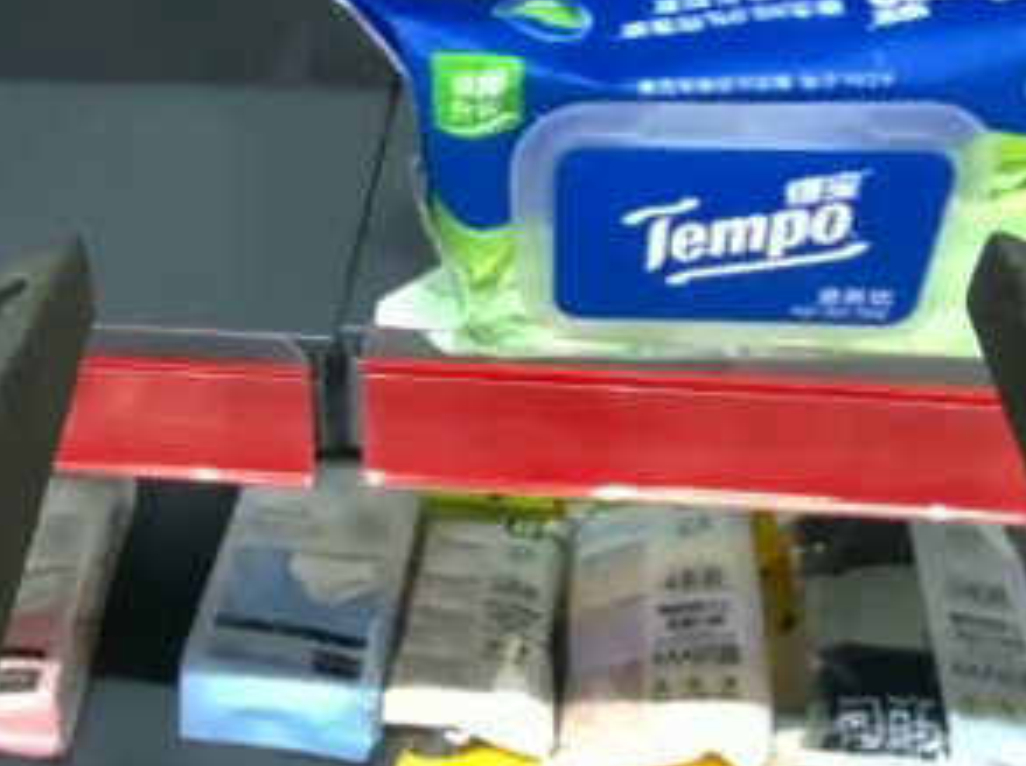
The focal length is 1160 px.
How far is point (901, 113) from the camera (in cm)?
26.0
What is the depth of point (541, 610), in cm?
69.4
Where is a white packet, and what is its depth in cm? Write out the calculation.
Location: (663, 631)
Edges: (569, 641), (765, 641)
Apparent size = 765 - 569 = 196 px
True size ≈ 11.2 cm
Depth = focal length · true size / apparent size = 1160 · 11.2 / 196 = 66.3 cm
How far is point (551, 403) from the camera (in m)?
0.317
